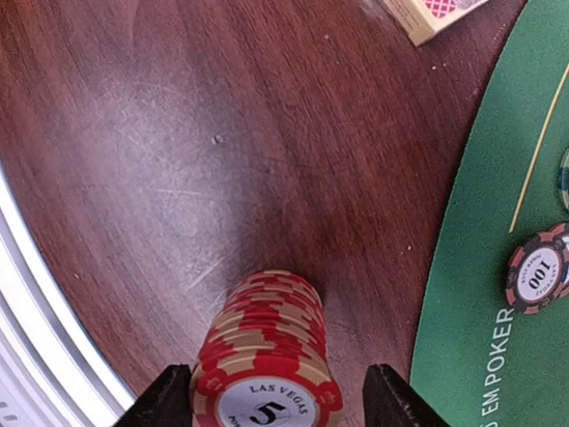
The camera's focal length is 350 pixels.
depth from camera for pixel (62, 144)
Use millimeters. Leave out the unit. 127
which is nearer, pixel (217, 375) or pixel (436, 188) pixel (217, 375)
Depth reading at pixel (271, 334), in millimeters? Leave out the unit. 89
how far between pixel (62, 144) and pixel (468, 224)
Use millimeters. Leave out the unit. 174
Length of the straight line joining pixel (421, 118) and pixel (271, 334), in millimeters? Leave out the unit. 97
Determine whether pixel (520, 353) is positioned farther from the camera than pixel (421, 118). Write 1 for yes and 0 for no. 1
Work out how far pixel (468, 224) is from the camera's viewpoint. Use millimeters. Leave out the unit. 133
